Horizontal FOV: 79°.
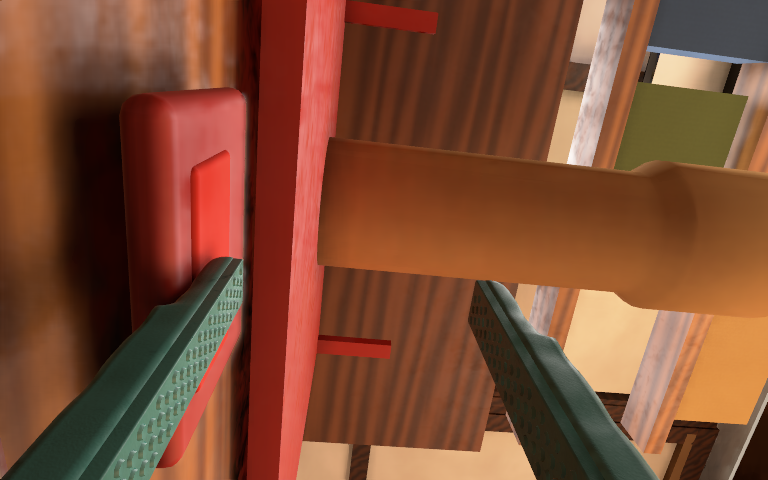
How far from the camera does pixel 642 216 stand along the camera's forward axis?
1.999ft

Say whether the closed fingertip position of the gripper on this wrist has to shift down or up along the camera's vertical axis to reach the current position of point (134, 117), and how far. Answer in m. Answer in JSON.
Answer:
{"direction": "up", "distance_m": 0.048}

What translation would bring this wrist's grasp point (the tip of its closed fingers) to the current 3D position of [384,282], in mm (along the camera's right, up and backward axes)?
(10, -80, -913)

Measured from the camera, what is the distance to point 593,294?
172.4 centimetres

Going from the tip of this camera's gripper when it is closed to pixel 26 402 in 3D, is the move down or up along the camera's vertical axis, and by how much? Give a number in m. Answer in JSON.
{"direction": "down", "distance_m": 0.022}

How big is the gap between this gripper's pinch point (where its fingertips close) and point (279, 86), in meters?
0.167

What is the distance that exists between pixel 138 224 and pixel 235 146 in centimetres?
6.9

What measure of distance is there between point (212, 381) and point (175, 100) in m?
0.111

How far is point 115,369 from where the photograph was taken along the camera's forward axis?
3.82 inches

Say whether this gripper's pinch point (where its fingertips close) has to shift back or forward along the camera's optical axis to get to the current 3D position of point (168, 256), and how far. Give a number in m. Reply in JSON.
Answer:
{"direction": "back", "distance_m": 0.036}

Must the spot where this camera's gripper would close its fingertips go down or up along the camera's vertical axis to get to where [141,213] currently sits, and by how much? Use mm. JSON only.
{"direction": "up", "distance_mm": 25}

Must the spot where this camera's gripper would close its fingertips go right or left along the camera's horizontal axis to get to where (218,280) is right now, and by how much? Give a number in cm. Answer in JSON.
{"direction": "left", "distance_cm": 4.1}

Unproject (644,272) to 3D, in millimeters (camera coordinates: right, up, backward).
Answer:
(348, -43, -629)

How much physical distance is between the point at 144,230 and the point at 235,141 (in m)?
0.070

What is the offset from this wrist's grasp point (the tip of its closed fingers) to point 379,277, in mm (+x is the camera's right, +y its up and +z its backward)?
(-2, -68, -908)

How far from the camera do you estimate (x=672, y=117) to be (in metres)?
1.007

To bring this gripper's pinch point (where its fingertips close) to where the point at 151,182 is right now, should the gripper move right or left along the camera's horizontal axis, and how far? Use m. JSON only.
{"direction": "left", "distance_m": 0.052}

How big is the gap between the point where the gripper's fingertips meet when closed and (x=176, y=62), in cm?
11.9

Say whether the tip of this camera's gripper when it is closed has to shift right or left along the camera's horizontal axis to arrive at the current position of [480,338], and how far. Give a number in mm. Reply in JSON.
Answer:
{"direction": "right", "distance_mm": 40}

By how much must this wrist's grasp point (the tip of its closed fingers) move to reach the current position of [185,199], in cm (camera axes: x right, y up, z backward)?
(-4.8, 3.0, 3.2)
